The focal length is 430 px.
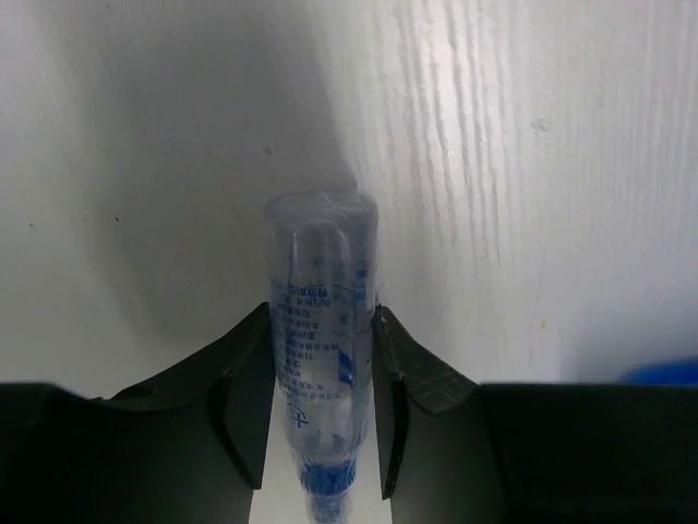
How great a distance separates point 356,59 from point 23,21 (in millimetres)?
90

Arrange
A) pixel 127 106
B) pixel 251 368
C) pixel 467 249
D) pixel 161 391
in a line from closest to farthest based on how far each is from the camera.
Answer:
pixel 161 391
pixel 251 368
pixel 127 106
pixel 467 249

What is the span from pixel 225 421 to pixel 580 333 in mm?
140

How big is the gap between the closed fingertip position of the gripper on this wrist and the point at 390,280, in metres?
0.026

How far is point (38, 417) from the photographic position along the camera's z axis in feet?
0.121

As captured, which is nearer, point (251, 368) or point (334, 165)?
point (251, 368)

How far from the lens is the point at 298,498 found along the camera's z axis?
7.92 inches

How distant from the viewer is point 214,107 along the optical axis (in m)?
0.124

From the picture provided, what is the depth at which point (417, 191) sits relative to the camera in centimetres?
13.7

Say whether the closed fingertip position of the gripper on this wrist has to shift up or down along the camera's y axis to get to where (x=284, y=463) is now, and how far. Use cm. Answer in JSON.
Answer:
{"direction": "down", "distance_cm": 7.1}

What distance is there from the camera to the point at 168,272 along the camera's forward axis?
0.147m

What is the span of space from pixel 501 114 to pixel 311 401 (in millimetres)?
104

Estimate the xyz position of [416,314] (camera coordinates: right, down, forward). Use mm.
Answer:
(28, 18, 157)

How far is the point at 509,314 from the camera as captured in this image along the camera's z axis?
158mm

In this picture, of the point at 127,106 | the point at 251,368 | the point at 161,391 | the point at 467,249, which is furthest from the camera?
the point at 467,249

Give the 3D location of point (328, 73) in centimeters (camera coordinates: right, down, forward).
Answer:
(-0.3, -5.5, 12.1)

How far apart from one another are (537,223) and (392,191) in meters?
0.050

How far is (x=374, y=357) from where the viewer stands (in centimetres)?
12.7

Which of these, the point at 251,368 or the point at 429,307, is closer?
the point at 251,368

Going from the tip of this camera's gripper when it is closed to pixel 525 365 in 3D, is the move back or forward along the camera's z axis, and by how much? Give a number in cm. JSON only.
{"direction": "forward", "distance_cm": 1.9}

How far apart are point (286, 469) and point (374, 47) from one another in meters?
0.173

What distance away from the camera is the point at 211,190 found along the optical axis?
0.135 meters

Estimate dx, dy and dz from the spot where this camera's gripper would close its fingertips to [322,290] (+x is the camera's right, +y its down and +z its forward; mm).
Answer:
(0, -10, -31)

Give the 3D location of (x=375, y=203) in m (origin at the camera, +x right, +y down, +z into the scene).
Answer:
(0.011, -0.020, 0.138)

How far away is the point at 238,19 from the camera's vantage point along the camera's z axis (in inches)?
4.51

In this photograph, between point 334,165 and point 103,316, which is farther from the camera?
point 103,316
